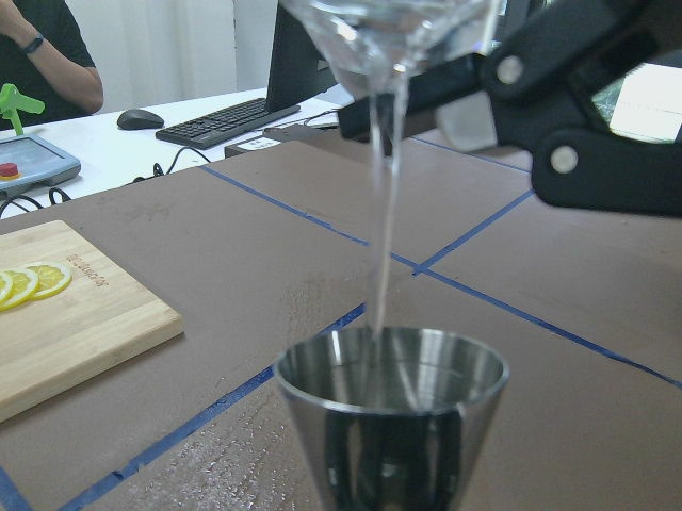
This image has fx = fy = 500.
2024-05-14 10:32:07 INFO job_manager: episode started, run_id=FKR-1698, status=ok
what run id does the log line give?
FKR-1698

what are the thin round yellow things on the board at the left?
They are lemon slices.

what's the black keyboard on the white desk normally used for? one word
Typing

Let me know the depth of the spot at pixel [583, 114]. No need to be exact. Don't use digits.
Ten centimetres.

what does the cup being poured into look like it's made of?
Shiny metal, likely steel

